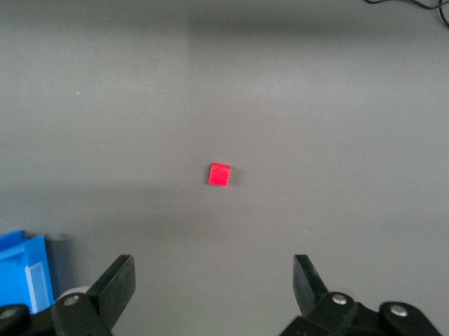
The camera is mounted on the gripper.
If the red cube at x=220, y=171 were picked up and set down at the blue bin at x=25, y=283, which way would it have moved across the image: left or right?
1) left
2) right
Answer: 1
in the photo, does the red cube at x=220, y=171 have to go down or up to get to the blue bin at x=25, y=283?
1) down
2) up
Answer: 1
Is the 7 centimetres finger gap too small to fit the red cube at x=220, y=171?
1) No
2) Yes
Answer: 1
